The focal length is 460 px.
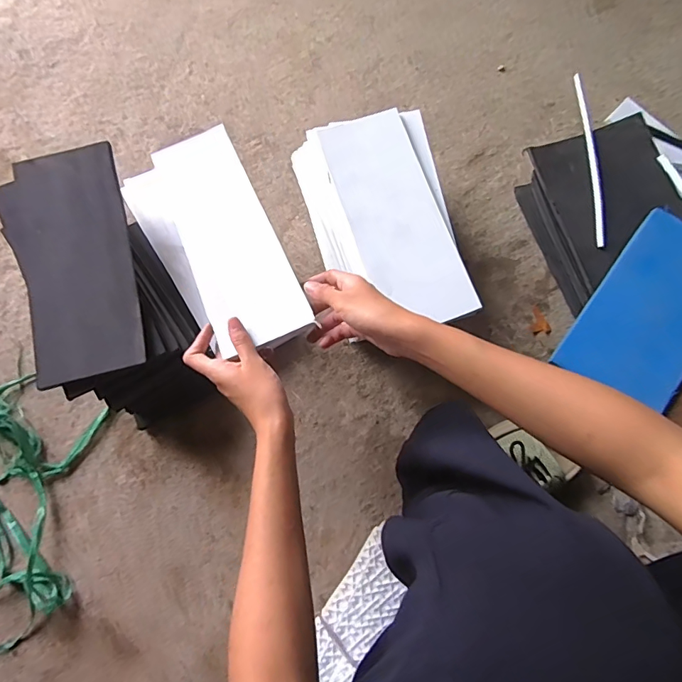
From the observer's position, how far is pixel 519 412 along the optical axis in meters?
0.36

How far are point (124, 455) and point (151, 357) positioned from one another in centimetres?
18.8

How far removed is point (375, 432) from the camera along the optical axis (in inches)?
25.17

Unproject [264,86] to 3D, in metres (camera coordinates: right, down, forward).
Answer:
(-0.128, -0.426, 0.762)

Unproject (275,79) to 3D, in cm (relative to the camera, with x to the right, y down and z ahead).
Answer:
(-11.0, -43.9, 76.6)

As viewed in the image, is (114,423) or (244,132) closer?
(114,423)

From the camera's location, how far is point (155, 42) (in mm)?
775

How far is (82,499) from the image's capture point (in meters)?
0.60

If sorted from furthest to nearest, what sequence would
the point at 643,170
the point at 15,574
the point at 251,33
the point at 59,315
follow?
1. the point at 251,33
2. the point at 643,170
3. the point at 15,574
4. the point at 59,315

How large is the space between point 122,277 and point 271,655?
0.41 metres

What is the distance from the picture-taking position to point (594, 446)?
32.6 centimetres

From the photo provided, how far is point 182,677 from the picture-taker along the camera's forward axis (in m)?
0.56

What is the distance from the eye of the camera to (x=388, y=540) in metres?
0.39

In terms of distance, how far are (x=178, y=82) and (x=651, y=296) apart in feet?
2.61

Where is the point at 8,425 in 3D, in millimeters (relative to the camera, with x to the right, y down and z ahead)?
(-429, 109, 589)

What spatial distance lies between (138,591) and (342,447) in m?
0.32

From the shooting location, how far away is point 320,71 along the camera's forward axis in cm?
77.2

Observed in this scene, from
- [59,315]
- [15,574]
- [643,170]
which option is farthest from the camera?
[643,170]

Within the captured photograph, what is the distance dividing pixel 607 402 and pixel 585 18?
0.84m

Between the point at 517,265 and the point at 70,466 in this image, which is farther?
the point at 517,265

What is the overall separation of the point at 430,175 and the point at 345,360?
0.894 ft

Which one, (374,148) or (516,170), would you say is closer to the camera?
(374,148)

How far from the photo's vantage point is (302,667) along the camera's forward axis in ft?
1.08
